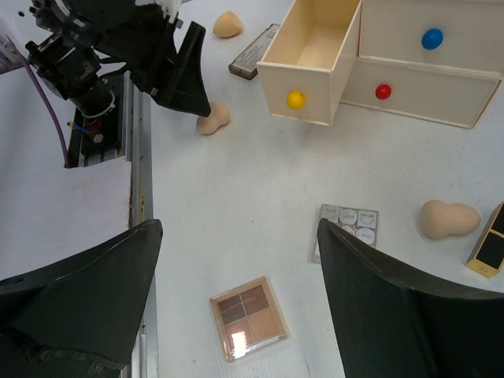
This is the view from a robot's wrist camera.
1. Would a 0.2m slot accommodate the brown palette widthwise? (yes/no)
Yes
2. What's the range from the camera to the blue knob at pixel (433, 37)?
Roughly 0.31m.
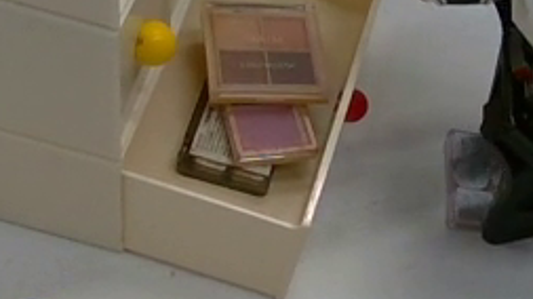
3. Would a 0.13m slot accommodate the palette at pixel (264, 47) widthwise? (yes/no)
Yes
4. What's the range from the camera to the palette at pixel (264, 47)?
Roughly 0.47m.
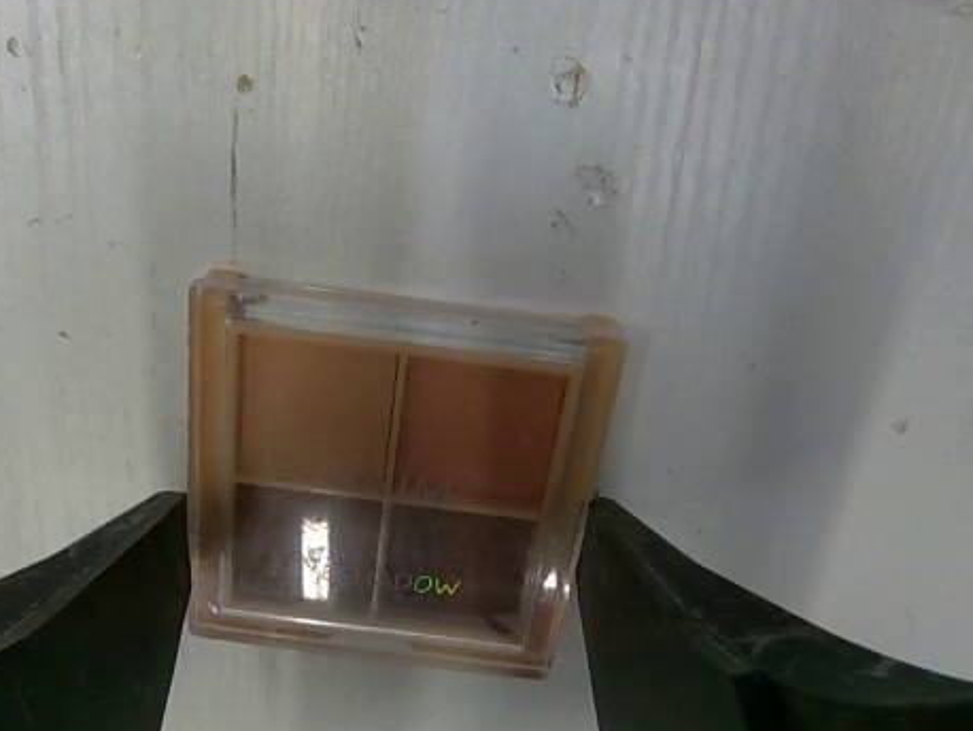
5. Would a 0.03m slot accommodate the square peach compact widthwise? (yes/no)
No
6. What's the range from the camera to the square peach compact?
Roughly 0.14m.
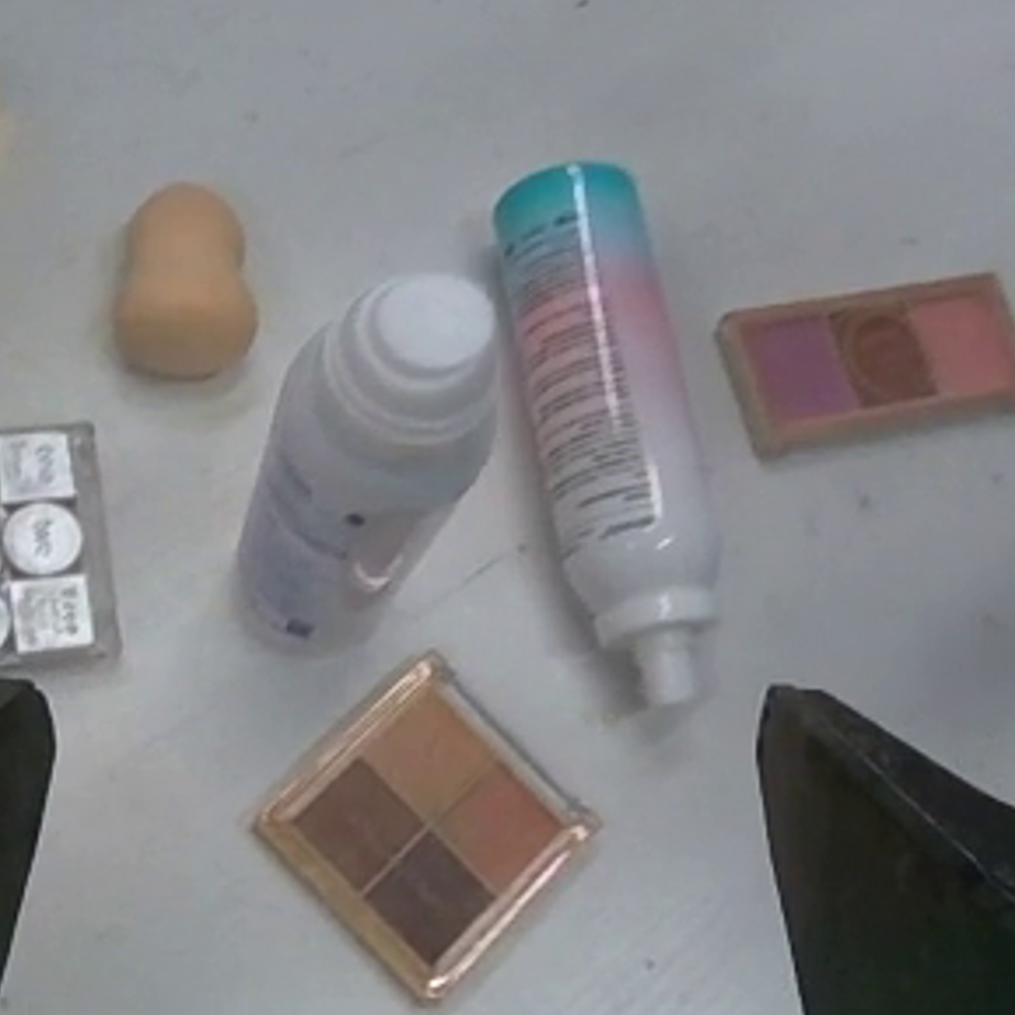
7. What's the range from the camera to the palette at pixel (421, 827)?
Roughly 0.36m.
